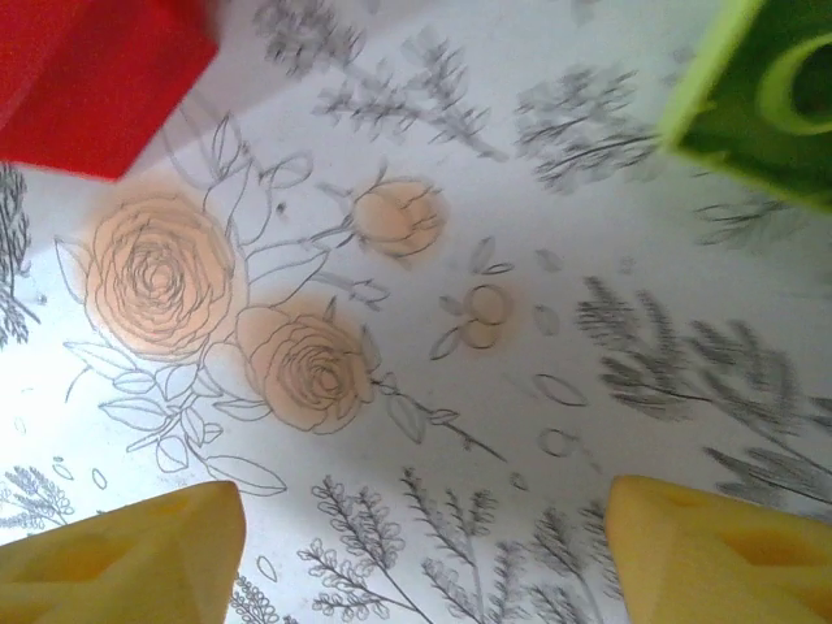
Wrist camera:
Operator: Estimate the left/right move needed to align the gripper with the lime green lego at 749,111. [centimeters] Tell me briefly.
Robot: 4.8 centimetres to the right.
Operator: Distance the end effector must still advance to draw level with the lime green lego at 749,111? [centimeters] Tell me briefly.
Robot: 1.1 centimetres or so.
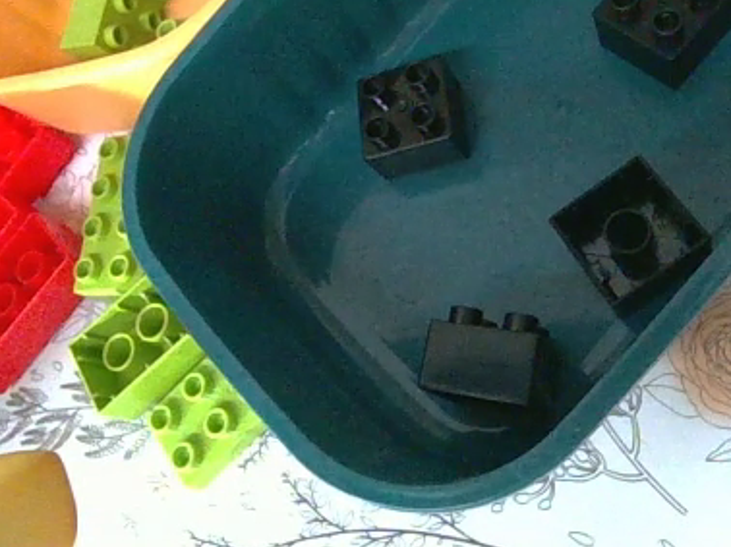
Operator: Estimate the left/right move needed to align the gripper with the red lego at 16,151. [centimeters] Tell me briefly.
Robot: 16.6 centimetres to the left.
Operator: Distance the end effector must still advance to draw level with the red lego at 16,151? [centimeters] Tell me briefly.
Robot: 22.3 centimetres or so.
